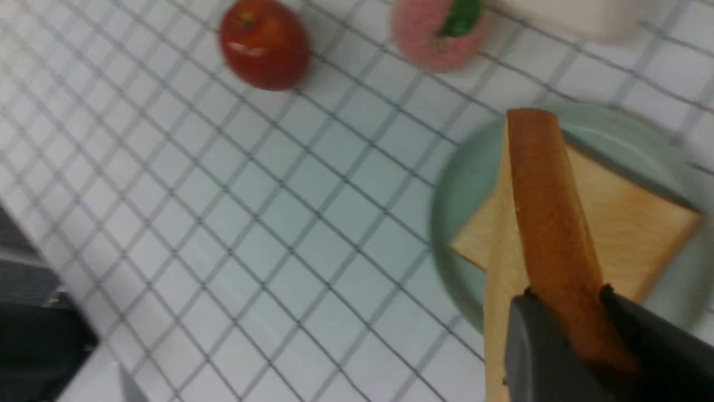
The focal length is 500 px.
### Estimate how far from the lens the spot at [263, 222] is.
I'd say 478 mm.

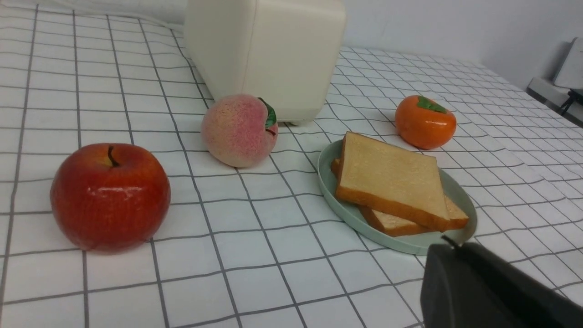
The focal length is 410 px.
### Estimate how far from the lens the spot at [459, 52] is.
I'd say 1047 mm.

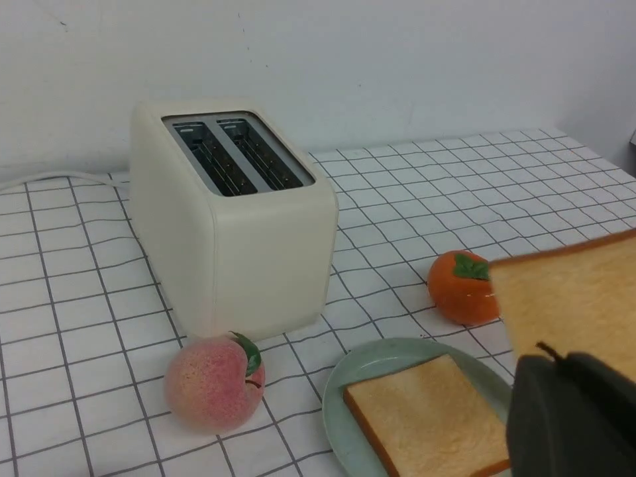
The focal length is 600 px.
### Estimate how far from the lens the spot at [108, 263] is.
I'd say 628 mm.

